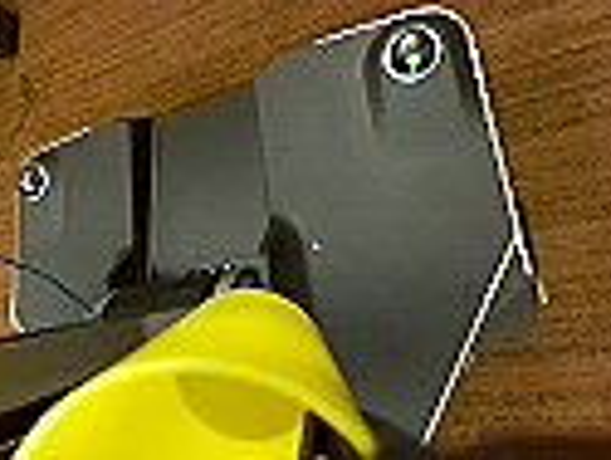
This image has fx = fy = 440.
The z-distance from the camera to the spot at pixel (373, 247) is 43 cm.
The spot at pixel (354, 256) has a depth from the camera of 44 cm.
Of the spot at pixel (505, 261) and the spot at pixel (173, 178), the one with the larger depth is the spot at pixel (173, 178).
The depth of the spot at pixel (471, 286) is 39 cm.
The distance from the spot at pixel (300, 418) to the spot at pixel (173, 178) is 50 cm.
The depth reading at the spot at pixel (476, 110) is 42 cm.
